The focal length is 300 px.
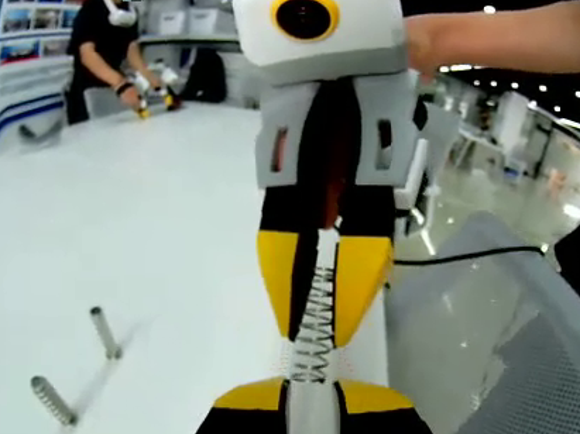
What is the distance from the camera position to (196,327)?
264mm

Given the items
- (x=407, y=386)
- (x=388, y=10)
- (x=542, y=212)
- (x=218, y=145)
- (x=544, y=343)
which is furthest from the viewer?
(x=542, y=212)

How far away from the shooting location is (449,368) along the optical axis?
0.225 m

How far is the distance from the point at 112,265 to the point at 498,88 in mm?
6468

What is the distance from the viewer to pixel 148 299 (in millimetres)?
283

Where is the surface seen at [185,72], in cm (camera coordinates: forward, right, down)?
(222.6, -89.1, -123.5)

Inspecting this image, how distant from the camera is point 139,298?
28.2cm

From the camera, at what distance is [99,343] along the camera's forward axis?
21.9 cm

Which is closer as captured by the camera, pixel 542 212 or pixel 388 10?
pixel 388 10

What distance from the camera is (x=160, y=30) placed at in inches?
80.24

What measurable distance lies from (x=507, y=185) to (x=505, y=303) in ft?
17.303

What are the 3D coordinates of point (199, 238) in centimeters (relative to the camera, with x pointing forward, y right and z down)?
(40.0, -12.5, 2.9)

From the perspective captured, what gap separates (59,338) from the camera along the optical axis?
0.208m

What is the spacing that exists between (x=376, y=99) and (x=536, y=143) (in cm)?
642.7

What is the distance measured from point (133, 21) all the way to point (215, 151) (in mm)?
962

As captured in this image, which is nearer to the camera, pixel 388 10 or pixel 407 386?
pixel 388 10

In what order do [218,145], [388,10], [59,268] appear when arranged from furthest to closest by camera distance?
[218,145] > [59,268] > [388,10]

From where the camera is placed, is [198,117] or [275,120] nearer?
[275,120]

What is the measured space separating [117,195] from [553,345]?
0.630 meters

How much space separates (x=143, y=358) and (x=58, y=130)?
2.933 ft

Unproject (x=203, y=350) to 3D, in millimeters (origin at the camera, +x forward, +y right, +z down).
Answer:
(242, -79, 118)

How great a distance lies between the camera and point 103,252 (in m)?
0.333

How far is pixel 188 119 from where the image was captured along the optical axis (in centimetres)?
114.7
